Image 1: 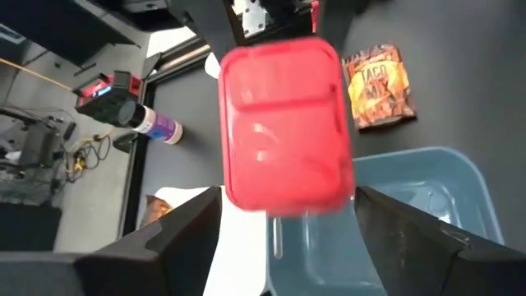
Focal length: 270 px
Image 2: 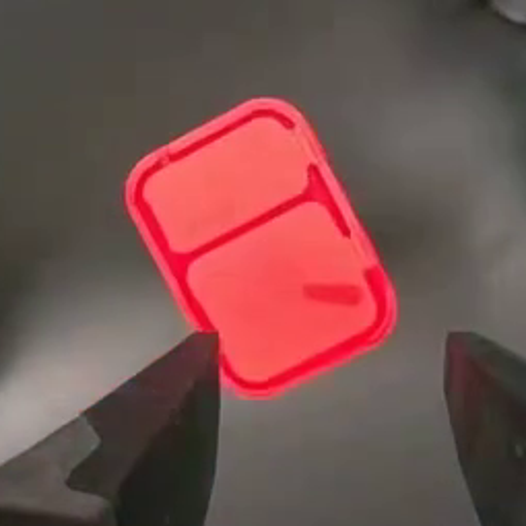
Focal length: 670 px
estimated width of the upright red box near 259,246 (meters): 0.047
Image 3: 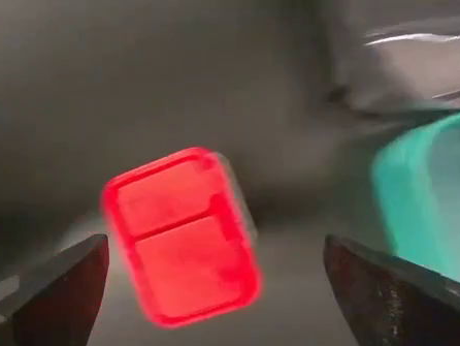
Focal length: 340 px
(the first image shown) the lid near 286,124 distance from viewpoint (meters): 0.099
